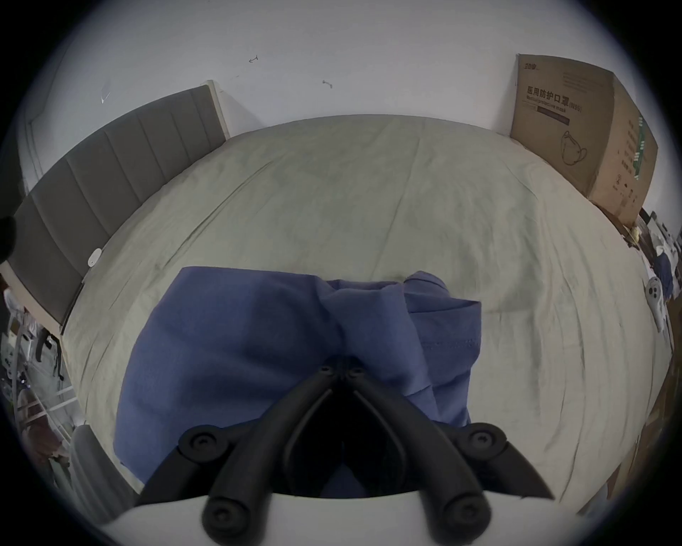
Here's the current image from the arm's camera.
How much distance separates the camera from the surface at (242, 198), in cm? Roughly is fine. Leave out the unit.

27

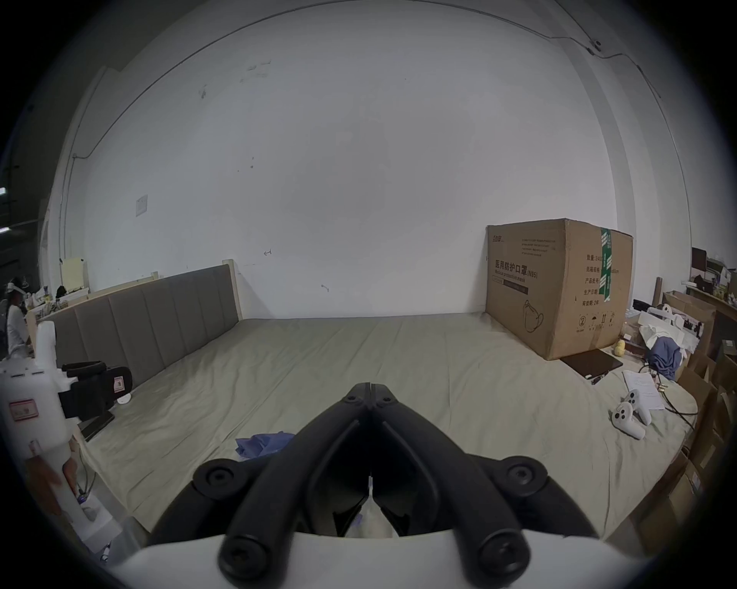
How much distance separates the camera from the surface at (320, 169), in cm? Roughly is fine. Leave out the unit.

104

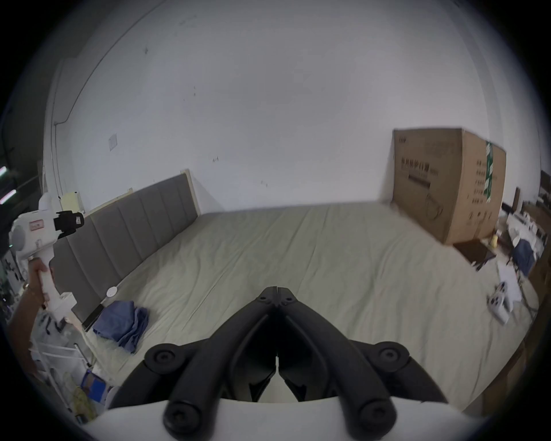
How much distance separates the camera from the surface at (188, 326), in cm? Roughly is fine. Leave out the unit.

35

